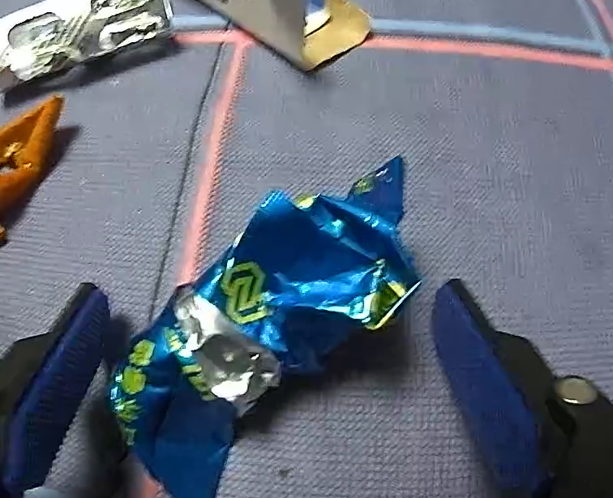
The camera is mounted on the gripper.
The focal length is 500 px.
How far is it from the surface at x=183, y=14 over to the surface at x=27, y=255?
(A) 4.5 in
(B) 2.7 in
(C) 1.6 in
(A) 4.5 in
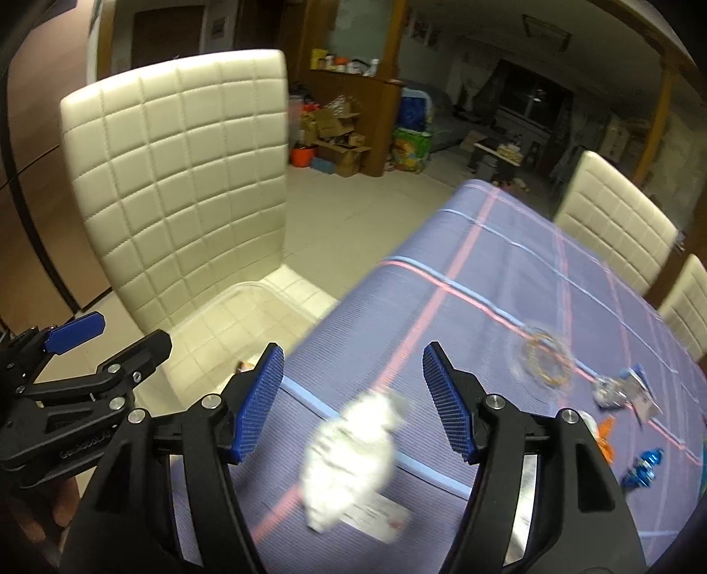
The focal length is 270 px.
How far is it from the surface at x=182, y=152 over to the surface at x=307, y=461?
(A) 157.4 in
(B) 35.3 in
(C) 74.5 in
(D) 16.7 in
(D) 16.7 in
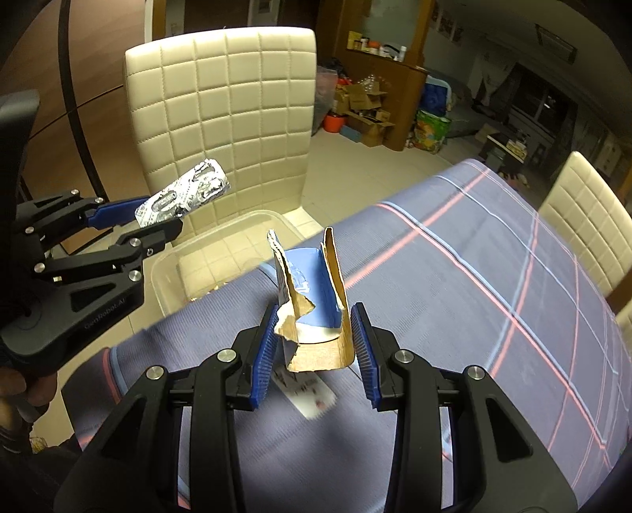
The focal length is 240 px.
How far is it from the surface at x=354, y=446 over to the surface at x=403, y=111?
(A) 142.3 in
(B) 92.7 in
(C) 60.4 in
(B) 92.7 in
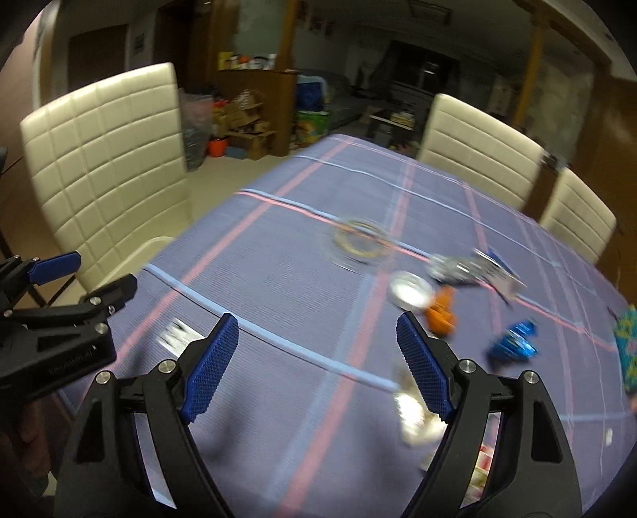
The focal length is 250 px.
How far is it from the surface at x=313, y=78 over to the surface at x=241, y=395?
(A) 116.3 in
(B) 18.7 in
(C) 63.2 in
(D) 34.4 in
(A) 116.3 in
